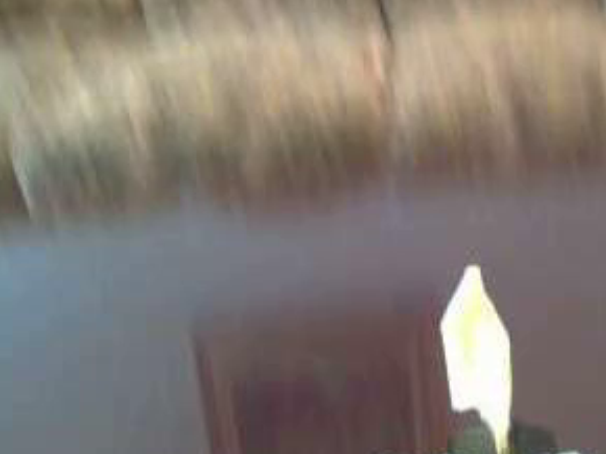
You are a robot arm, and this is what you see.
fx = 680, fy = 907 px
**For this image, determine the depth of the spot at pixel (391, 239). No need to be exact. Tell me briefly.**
The depth of the spot at pixel (391, 239) is 57cm.

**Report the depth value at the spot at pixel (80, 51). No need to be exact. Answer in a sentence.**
In this image, the depth of the spot at pixel (80, 51) is roughly 150cm.

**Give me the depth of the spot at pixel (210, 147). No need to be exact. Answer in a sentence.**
The photo places the spot at pixel (210, 147) at a depth of 107cm.

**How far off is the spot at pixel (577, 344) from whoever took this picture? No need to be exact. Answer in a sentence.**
The distance from the camera to the spot at pixel (577, 344) is 41cm.

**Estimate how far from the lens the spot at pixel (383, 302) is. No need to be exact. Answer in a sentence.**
From the viewpoint of this photo, the spot at pixel (383, 302) is 50cm away.

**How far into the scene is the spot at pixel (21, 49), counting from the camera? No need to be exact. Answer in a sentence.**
The camera's distance to the spot at pixel (21, 49) comes out to 150cm.

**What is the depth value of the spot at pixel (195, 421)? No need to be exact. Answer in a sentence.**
From the viewpoint of this photo, the spot at pixel (195, 421) is 43cm away.

